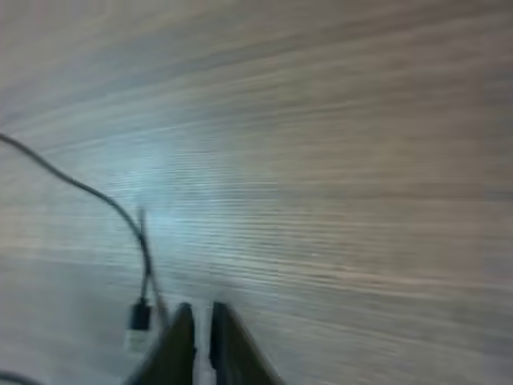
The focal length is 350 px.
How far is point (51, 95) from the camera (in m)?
0.359
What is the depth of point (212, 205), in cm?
24.3
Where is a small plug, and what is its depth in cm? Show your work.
Pixel: (139, 322)
Endpoints: (134, 352), (143, 298)
Span in pixels = √((143 - 134)² + (352 - 298)²) = 55 px
Actual span ≈ 3.9 cm
Depth = focal length · actual span / span in pixels = 350 · 3.9 / 55 = 24.8 cm
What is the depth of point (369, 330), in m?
0.183
